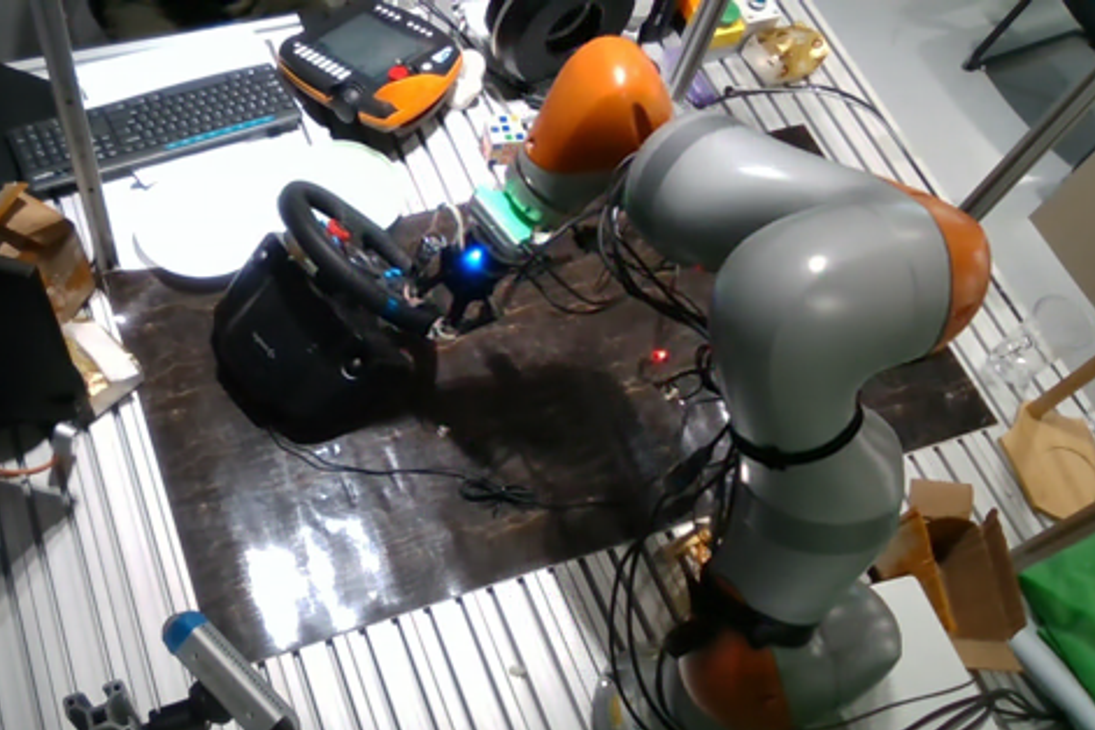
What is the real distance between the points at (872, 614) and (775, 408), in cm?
32.1
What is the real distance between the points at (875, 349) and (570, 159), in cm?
43.4
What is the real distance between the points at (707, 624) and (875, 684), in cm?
17.1
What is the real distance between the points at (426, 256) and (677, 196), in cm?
45.4
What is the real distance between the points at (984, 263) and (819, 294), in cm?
14.4
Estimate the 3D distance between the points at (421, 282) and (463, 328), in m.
0.08
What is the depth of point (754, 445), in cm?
86.0
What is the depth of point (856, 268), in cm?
75.5
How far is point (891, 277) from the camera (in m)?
0.76
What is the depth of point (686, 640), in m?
0.98
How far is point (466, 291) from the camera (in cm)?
129.4
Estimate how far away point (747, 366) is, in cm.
79.1
